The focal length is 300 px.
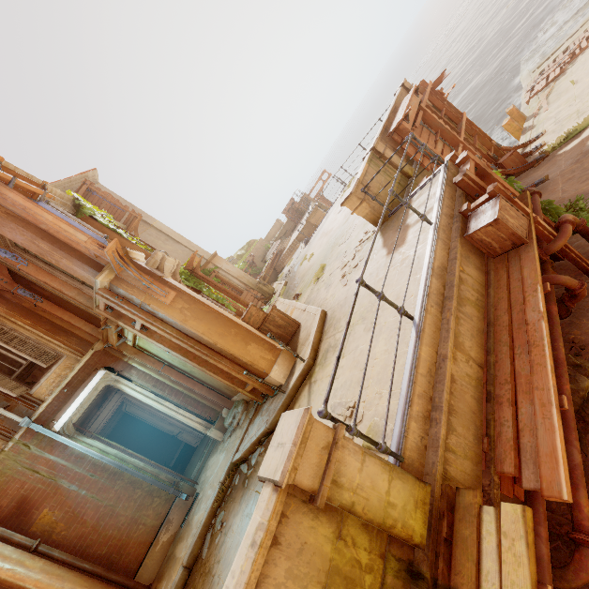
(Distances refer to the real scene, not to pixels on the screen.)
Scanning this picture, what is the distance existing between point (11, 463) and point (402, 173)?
12441 mm

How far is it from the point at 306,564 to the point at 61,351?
9.00m

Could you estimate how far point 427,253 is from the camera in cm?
471

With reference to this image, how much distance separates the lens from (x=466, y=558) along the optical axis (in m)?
2.47

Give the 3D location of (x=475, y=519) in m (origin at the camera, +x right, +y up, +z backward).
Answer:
(1.56, -1.93, -2.57)

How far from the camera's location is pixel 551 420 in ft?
9.60

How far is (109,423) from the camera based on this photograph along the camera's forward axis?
1429cm

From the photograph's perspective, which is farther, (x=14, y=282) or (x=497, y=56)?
(x=497, y=56)

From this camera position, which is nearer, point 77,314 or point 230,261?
point 77,314

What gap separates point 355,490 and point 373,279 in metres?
4.32

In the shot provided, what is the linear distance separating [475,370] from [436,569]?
7.10 feet

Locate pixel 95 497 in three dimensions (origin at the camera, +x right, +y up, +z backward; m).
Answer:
(-4.81, -4.91, -7.28)

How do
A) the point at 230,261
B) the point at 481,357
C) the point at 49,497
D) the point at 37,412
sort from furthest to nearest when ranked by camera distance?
1. the point at 230,261
2. the point at 37,412
3. the point at 49,497
4. the point at 481,357

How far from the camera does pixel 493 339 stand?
404cm

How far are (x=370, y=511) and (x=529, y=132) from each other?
54.2 ft

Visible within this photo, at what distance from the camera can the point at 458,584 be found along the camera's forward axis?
242cm

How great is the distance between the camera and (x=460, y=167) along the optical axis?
19.6 ft

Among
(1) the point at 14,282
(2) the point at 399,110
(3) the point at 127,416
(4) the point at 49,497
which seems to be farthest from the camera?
(3) the point at 127,416

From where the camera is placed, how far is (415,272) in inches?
189

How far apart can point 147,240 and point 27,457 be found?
12.6m

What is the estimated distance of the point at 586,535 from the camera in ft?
9.50

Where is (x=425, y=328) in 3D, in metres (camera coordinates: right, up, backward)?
(1.69, -0.44, -3.85)
